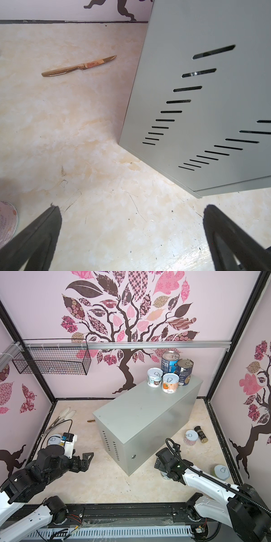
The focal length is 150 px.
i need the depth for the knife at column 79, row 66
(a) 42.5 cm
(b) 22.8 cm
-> a
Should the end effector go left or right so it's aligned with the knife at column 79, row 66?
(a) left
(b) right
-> a
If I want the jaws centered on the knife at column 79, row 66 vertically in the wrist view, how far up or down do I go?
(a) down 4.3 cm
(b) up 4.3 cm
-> b
